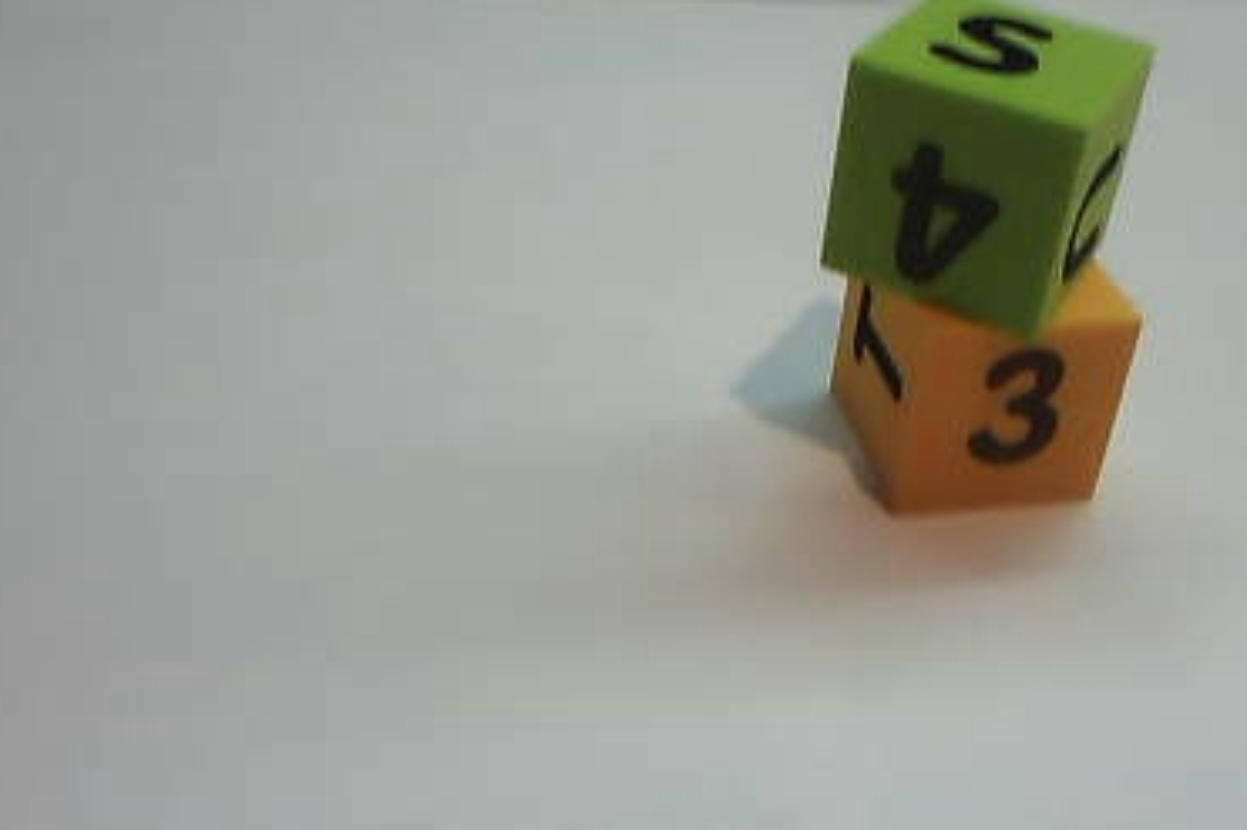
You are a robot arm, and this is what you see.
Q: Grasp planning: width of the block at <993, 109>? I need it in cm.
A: about 6.1cm
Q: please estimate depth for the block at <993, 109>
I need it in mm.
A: about 298mm
